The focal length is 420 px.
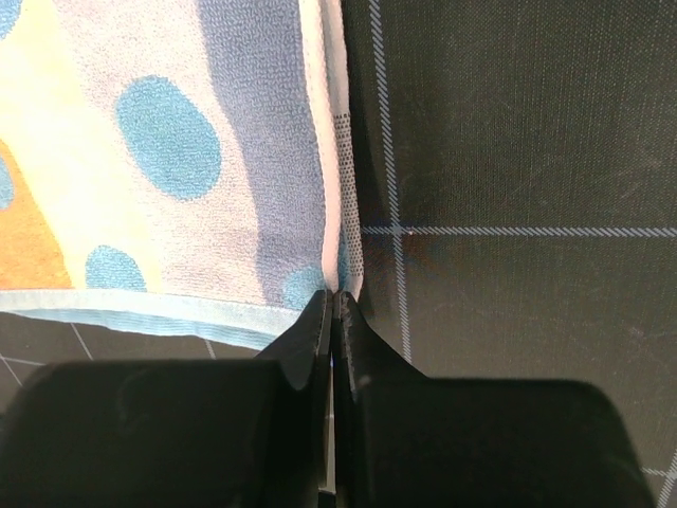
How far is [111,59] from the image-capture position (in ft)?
0.487

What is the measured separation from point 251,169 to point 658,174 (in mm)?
130

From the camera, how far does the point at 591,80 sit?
112mm

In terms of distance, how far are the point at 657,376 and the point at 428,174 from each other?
0.110 m

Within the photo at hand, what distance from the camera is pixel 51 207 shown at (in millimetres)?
199

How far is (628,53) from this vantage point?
0.349 feet

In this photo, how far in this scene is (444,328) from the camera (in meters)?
0.167

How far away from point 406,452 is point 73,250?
0.740 feet

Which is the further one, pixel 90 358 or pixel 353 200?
pixel 90 358

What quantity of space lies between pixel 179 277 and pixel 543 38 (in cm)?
17.1

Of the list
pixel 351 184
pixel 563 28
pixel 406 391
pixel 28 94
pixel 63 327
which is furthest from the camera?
pixel 63 327

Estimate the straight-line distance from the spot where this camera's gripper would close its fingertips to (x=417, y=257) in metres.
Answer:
0.036

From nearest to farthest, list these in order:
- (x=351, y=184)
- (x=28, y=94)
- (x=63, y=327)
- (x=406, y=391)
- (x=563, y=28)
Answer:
(x=406, y=391) < (x=563, y=28) < (x=351, y=184) < (x=28, y=94) < (x=63, y=327)

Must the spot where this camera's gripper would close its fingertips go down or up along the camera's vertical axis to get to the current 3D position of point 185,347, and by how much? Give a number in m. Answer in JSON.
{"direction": "down", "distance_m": 0.035}

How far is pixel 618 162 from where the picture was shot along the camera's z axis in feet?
0.391

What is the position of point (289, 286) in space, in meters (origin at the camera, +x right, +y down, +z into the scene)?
(-0.021, 0.014, 0.175)

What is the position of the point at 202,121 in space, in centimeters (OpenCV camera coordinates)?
(-5.0, -4.8, 15.0)

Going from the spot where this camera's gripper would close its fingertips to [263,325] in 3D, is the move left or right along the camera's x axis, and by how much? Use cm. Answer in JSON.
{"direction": "left", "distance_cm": 3.2}

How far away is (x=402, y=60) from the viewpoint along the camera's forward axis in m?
0.125

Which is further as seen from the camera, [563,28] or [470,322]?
[470,322]

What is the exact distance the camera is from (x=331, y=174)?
0.141 metres

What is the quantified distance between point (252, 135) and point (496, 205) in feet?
0.287

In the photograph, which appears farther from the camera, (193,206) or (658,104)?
(193,206)

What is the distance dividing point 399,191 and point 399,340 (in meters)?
0.067

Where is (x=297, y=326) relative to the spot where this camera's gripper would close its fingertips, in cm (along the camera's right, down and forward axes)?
(-0.8, 0.1, -4.1)

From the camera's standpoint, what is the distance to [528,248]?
14.0 cm

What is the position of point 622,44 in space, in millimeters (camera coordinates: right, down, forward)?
(73, -54, 106)
